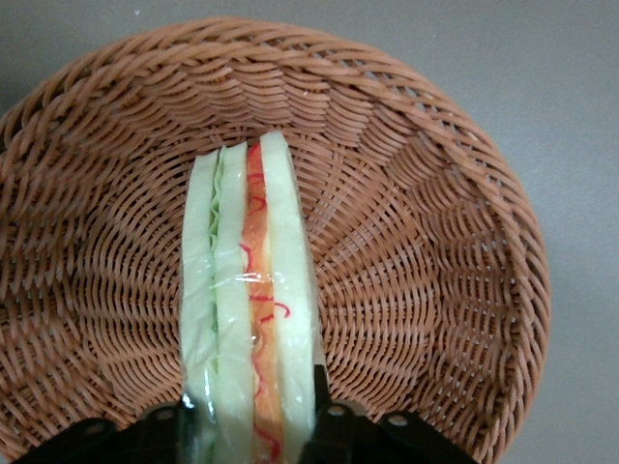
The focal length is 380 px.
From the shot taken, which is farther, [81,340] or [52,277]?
[81,340]

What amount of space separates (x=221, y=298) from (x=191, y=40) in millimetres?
101

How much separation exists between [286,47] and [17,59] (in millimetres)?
155

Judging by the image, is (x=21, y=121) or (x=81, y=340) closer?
(x=21, y=121)

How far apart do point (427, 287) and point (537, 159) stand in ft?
0.319

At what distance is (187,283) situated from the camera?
0.137m

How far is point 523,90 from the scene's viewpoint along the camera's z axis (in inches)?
8.09

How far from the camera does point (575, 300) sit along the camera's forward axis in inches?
9.35

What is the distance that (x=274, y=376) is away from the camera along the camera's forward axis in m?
0.125

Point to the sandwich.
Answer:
[250,309]

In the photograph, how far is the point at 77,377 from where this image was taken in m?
0.224

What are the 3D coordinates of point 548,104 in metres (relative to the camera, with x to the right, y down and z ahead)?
(0.132, -0.074, 0.208)

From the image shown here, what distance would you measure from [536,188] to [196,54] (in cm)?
19.6

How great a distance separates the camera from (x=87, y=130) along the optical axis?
0.169 metres

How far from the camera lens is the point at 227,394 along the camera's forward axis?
0.403ft

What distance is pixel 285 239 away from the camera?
0.458ft

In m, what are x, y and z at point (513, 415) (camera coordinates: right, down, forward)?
(0.103, 0.092, 0.191)
